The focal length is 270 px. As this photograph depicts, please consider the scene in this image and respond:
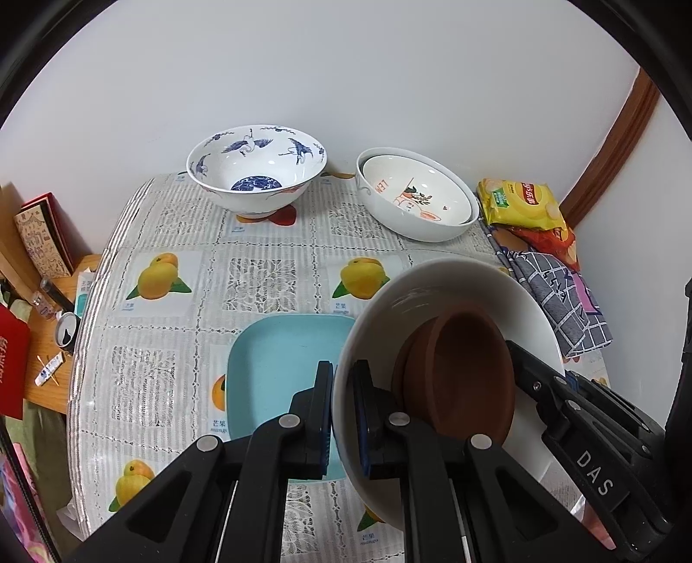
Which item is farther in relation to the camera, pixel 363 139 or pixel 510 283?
pixel 363 139

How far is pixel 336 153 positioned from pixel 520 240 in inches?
15.68

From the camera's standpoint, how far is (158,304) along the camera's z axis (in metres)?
0.243

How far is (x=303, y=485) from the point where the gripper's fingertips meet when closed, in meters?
0.143

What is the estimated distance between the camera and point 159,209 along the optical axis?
1.004ft

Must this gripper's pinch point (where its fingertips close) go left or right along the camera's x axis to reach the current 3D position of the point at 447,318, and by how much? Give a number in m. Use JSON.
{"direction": "right", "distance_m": 0.042}

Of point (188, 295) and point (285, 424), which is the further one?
point (188, 295)

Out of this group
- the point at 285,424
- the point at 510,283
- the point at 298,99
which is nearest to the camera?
the point at 285,424

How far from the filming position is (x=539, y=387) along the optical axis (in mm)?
99

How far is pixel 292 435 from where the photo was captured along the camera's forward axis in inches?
2.81

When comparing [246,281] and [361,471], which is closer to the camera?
[361,471]

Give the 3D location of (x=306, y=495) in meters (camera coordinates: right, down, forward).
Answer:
(-0.030, 0.169, 0.186)

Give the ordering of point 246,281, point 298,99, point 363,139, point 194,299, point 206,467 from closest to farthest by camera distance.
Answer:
point 206,467 → point 194,299 → point 246,281 → point 298,99 → point 363,139

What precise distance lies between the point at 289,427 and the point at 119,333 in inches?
10.52

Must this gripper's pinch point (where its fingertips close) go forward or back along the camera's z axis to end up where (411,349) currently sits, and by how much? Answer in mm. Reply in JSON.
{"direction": "back", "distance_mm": 31}

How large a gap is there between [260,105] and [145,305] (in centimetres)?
31.8

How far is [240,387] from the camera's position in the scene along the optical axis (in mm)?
202

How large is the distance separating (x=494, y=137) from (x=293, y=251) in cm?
43.9

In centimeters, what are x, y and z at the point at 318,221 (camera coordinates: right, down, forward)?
(-3.2, -10.8, 35.0)

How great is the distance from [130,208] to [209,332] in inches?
10.61

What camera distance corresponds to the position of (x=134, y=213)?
294 mm

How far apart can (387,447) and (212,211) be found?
0.361 meters

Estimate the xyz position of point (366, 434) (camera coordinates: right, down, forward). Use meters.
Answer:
(0.007, 0.040, 0.073)

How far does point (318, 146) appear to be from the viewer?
0.316m

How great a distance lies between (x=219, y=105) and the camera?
28.5 centimetres

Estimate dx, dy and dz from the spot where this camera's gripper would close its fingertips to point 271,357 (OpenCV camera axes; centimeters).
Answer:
(-6.3, 1.5, 10.1)

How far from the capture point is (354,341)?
0.090m
